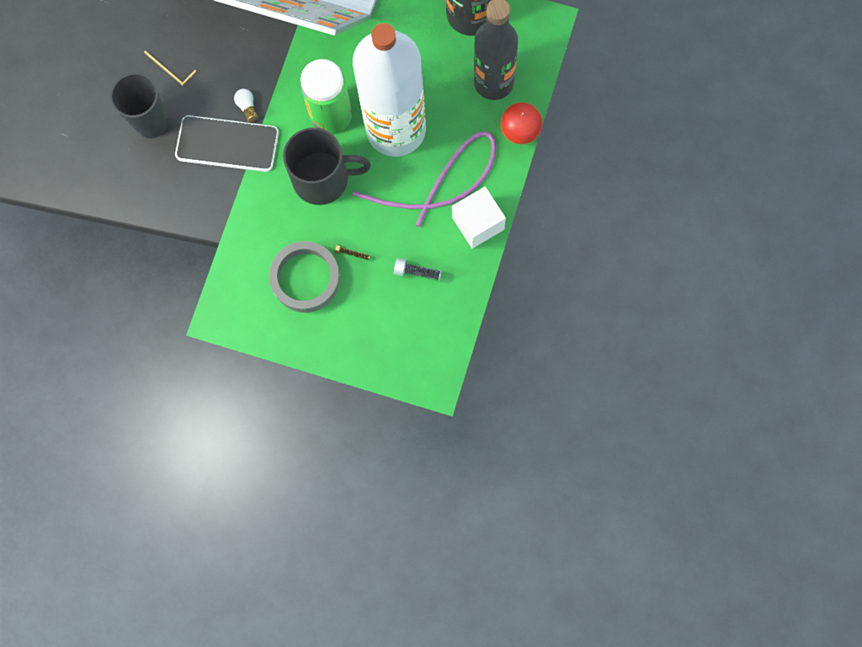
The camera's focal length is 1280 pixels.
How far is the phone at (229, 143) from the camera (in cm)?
188.1
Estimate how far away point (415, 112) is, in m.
1.742
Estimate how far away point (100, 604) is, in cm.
235.3
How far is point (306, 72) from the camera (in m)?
1.753
